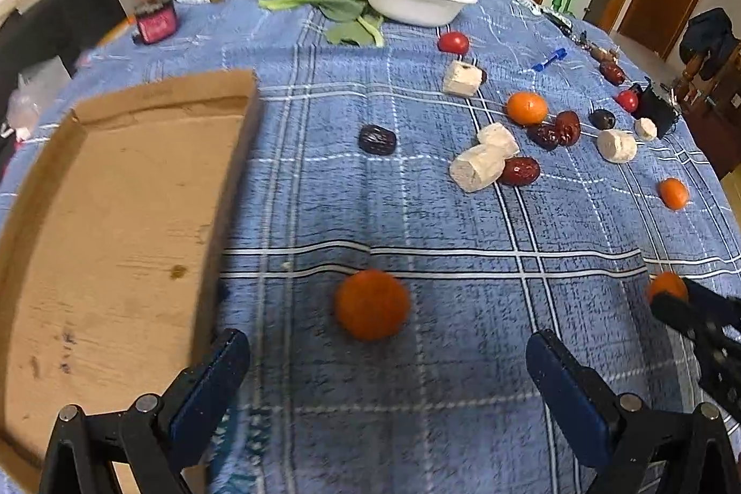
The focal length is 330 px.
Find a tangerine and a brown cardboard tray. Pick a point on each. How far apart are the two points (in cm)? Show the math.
Tangerine: at (372, 304), depth ≈ 14.3 cm
Brown cardboard tray: at (106, 217), depth ≈ 16.9 cm
Difference across the image ≈ 19.8 cm
Depth difference = 16.9 - 14.3 = 2.6 cm
Distance = sqrt(difference across the image^2 + depth difference^2) = sqrt(19.8^2 + 2.6^2) = 20.0 cm
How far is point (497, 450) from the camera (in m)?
0.134
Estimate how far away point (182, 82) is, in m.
0.197
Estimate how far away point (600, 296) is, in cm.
18.5
